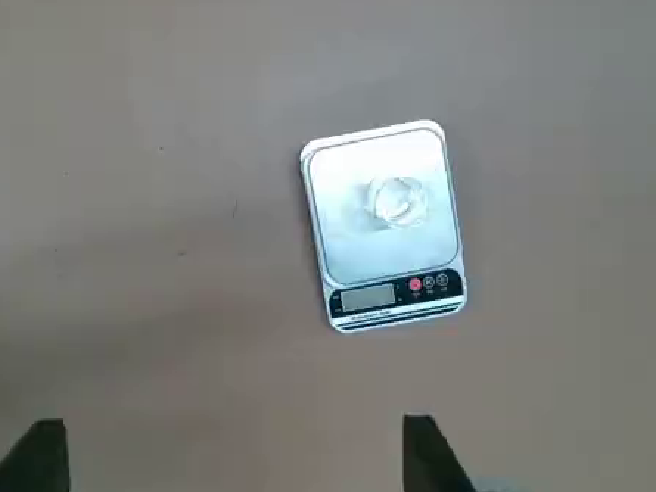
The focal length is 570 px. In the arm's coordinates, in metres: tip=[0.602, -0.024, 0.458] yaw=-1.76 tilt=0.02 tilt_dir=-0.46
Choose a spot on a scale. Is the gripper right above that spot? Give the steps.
Scale: at (379, 187)
Spot straight below the gripper: (263, 229)
Offset right in the picture ≈ 0.115 m
Offset up in the picture ≈ 0.045 m
Picture right, in the arm's axes = (cos(yaw), sin(yaw)) = (cos(-1.76), sin(-1.76)) = (-0.188, -0.982)
Picture up, in the arm's axes = (-sin(yaw), cos(yaw)) = (0.982, -0.188)
Move = offset right · picture right + offset up · picture up = 0.115 · (-0.188, -0.982) + 0.045 · (0.982, -0.188) = (0.023, -0.121) m
Goal = tip + move = (0.602, -0.024) + (0.023, -0.121) = (0.625, -0.145) m
Length of the move = √(0.023² + (-0.121)²) = 0.123 m
Lined up (within 0.02 m)? 0.123 ≥ 0.02, so no
